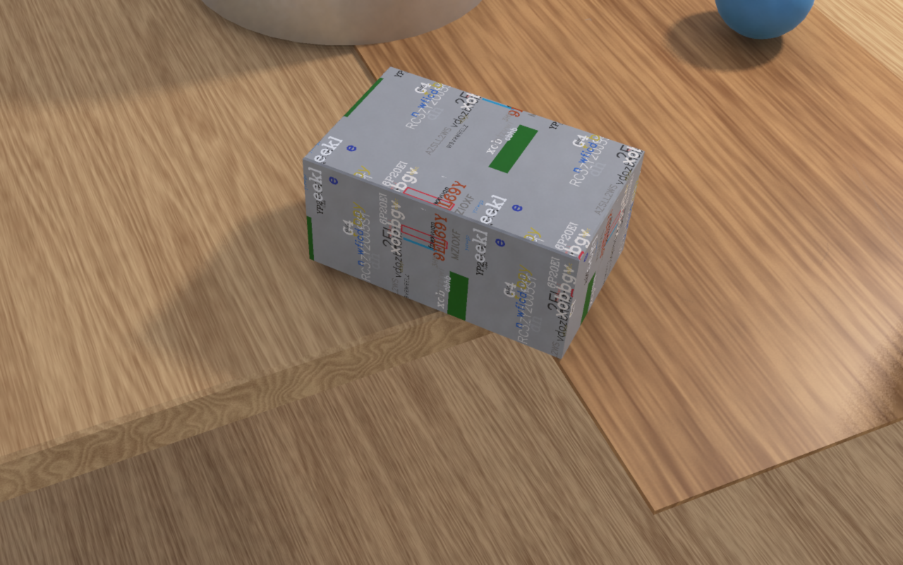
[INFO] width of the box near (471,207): 9.5 centimeters.
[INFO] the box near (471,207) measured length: 14.1 centimeters.
